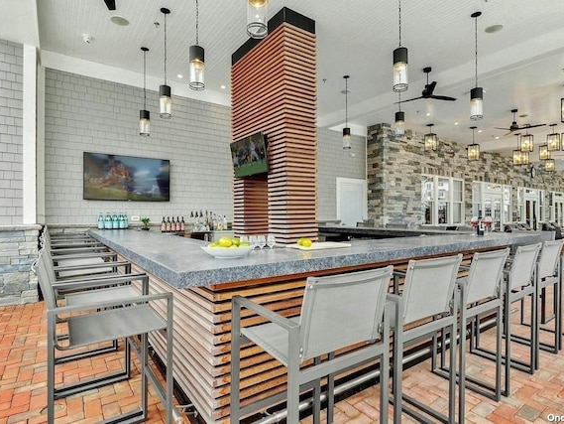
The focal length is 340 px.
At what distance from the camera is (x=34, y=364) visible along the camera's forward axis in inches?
117

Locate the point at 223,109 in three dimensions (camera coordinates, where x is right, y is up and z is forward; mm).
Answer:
(-1286, 2262, 7605)

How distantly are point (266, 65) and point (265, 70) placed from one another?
78 mm

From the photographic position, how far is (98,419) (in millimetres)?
2195

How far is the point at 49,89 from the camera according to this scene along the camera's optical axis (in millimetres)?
5784

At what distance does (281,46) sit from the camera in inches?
175

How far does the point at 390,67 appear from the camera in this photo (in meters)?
6.19

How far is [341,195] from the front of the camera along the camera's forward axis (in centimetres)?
971

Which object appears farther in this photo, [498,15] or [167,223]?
[167,223]

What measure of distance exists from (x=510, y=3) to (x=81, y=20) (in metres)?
5.76

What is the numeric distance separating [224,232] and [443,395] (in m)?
5.18

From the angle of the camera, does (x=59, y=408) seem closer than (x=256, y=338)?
No

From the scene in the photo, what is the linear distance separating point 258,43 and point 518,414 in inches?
199

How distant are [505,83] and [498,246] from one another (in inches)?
195

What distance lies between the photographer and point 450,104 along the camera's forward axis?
805 centimetres

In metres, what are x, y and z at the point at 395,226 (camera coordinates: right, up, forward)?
(2.46, -0.32, 7.26)

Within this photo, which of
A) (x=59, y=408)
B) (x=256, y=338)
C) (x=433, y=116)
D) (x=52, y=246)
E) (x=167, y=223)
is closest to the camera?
(x=256, y=338)

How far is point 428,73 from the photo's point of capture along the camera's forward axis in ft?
21.3

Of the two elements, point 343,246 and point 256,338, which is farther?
point 343,246

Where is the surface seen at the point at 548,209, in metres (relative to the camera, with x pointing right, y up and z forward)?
(13.36, 0.15, 16.54)

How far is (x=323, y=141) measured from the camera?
9.48 m

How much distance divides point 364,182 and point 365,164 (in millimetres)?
564

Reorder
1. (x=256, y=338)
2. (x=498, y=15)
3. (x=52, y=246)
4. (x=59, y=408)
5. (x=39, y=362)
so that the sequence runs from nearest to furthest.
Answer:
(x=256, y=338)
(x=59, y=408)
(x=39, y=362)
(x=52, y=246)
(x=498, y=15)
